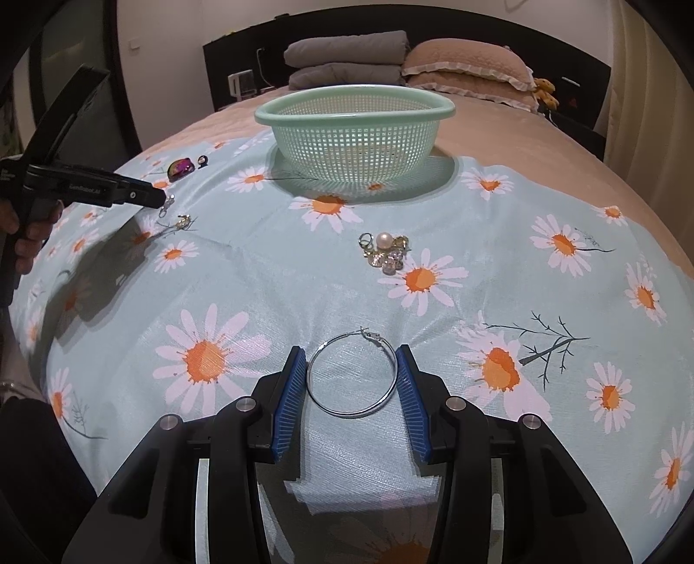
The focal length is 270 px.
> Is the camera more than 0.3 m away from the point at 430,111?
Nope
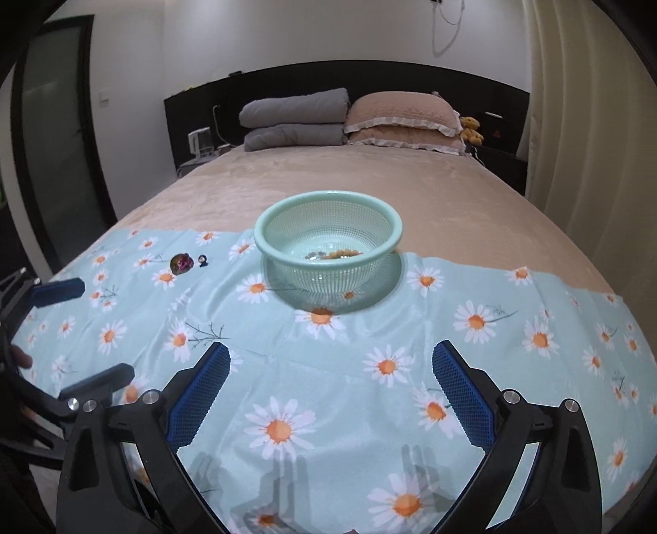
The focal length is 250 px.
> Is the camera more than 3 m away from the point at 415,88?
Nope
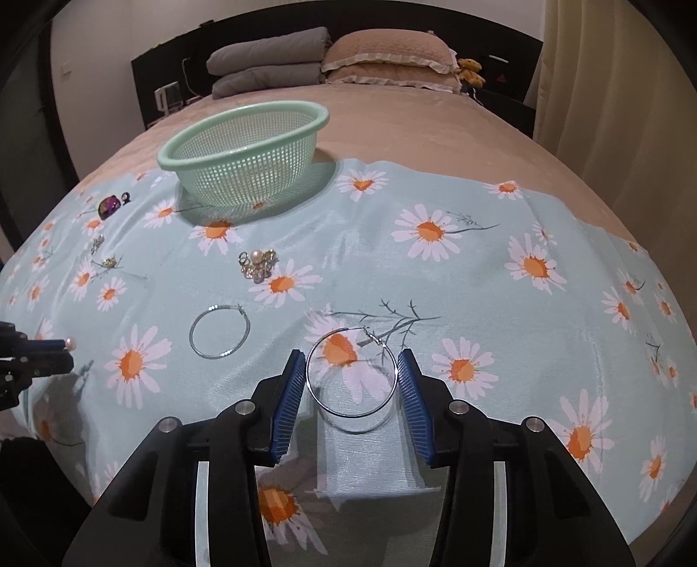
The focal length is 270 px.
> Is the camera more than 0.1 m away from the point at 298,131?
Yep
